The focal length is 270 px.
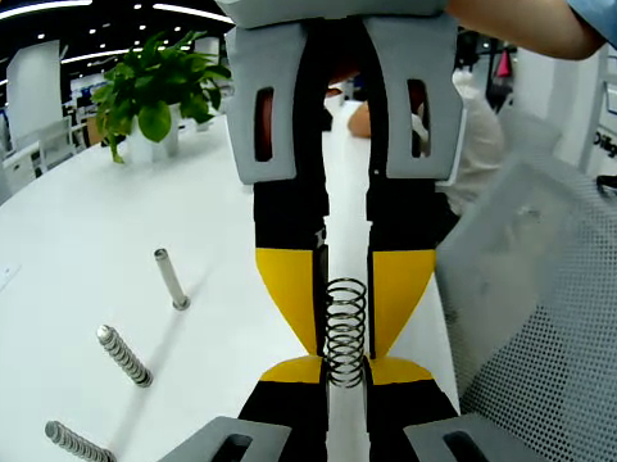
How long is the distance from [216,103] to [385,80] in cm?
66.3

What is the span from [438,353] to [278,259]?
164mm

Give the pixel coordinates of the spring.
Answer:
(344, 329)

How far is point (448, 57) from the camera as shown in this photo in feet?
0.223

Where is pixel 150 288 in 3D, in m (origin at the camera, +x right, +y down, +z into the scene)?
(-0.162, 0.058, 0.240)

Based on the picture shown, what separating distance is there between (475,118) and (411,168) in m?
0.778

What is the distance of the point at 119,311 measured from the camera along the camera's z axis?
21.0 centimetres

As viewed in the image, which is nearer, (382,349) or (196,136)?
(382,349)

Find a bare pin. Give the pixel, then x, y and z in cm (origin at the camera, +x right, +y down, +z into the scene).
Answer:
(171, 279), at (-11.5, 4.0, 20.4)

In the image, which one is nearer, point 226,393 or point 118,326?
point 226,393

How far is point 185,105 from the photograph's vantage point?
0.524 m

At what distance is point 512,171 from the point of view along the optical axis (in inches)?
8.06

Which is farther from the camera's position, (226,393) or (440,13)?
(226,393)

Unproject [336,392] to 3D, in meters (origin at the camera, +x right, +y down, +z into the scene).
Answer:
(0.016, 0.109, 0.161)

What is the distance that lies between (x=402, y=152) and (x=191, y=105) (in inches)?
23.65

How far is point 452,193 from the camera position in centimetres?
80.0

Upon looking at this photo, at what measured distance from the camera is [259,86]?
3.37 inches

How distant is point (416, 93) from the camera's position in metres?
0.077

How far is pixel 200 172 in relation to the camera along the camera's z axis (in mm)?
498
